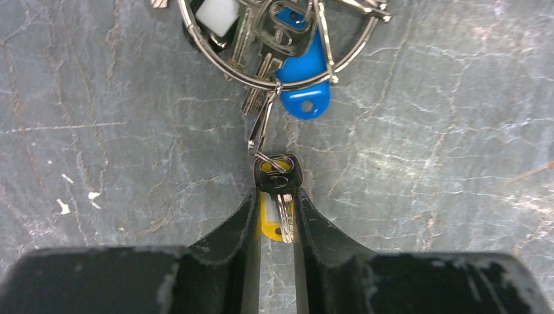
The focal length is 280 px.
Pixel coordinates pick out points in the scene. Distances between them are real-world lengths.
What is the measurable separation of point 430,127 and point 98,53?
0.163m

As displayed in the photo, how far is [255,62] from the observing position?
0.129m

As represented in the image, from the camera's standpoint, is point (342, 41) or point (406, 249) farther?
point (406, 249)

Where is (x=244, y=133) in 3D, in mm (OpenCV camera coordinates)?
(-19, -12, 143)

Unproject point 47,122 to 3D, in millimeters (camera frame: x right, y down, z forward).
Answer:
(-129, -20, 154)

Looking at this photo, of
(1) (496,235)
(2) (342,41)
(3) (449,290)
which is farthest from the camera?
(1) (496,235)

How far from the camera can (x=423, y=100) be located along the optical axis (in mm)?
126

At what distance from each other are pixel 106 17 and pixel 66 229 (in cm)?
13.6

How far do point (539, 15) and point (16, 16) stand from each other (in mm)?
230

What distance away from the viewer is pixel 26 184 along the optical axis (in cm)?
17.2

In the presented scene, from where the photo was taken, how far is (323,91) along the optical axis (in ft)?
0.409

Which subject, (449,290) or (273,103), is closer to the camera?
(449,290)

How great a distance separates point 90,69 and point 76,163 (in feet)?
0.187

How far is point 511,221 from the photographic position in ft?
0.468

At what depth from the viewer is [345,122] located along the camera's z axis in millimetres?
134

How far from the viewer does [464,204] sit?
5.61 inches

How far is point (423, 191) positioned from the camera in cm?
14.3
